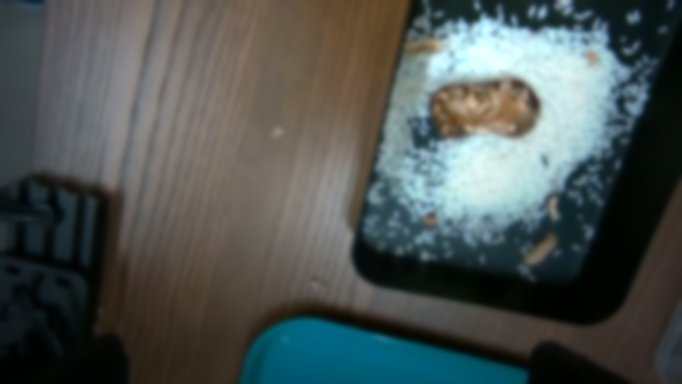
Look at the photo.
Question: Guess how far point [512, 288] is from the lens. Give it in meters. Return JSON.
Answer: {"result_m": 0.31}

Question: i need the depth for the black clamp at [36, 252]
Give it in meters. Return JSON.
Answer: {"result_m": 0.29}

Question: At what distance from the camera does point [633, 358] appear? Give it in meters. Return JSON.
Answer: {"result_m": 0.33}

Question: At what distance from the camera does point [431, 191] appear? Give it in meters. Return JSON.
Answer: {"result_m": 0.30}

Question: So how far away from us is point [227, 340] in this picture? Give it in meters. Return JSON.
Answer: {"result_m": 0.33}

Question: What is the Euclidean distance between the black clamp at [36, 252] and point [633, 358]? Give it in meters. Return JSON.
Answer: {"result_m": 0.46}

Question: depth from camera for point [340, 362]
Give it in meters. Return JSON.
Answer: {"result_m": 0.33}

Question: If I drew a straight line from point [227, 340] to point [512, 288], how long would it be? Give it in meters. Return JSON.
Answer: {"result_m": 0.22}

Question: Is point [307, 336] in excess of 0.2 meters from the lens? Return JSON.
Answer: {"result": true}

